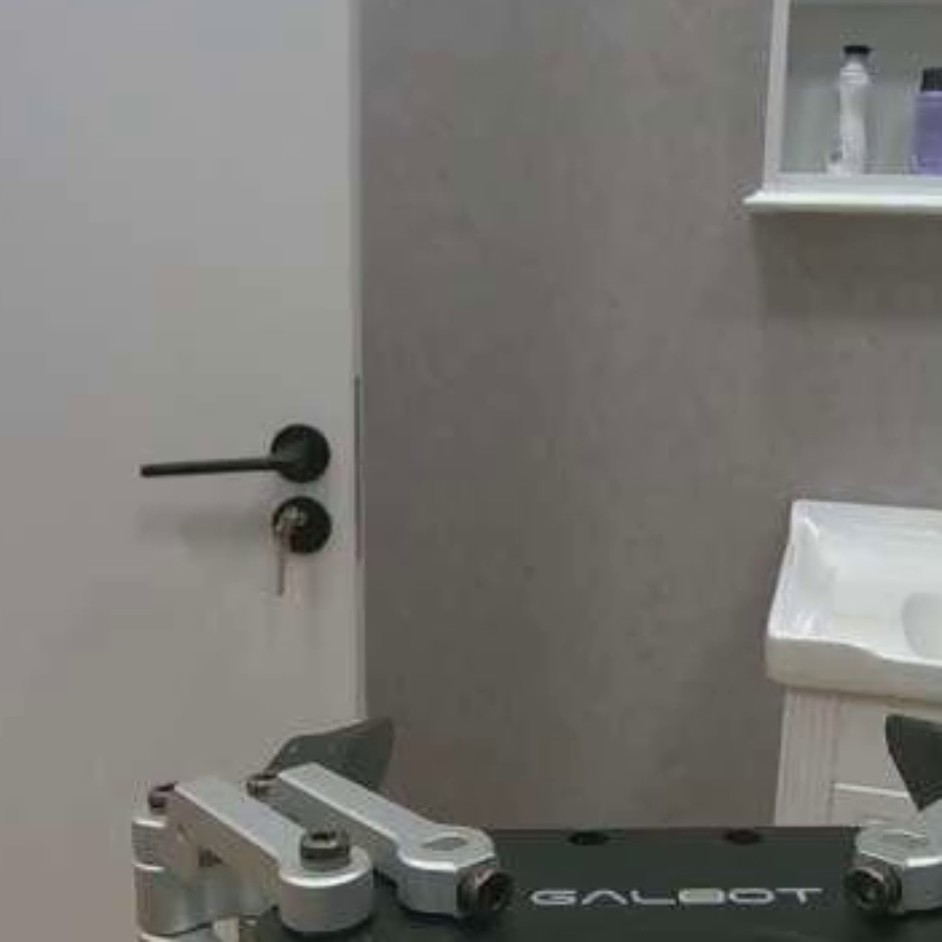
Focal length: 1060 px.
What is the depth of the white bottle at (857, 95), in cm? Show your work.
Physical size ~ 14.8 cm
Endpoints: (847, 175), (863, 48)
Apparent size = sqrt((863 - 847)**2 + (175 - 48)**2) = 128 px
Distance = focal length * physical size / apparent size = 1060 * 14.8 / 128 = 122.6 cm
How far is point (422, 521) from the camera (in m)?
1.548
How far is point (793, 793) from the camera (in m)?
1.017
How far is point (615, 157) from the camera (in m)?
1.382
